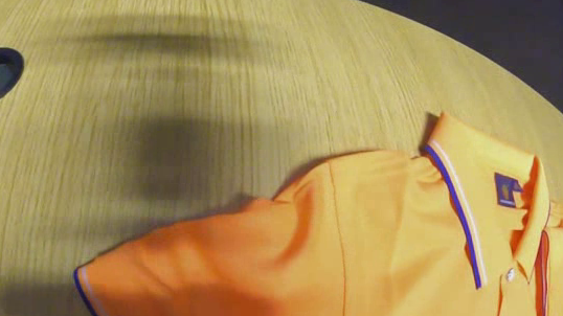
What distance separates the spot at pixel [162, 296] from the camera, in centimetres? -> Roughly 12.4 centimeters
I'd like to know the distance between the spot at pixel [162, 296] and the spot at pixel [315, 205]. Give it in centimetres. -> Roughly 8.9 centimeters
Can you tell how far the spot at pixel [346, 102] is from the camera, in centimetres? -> Roughly 21.4 centimeters
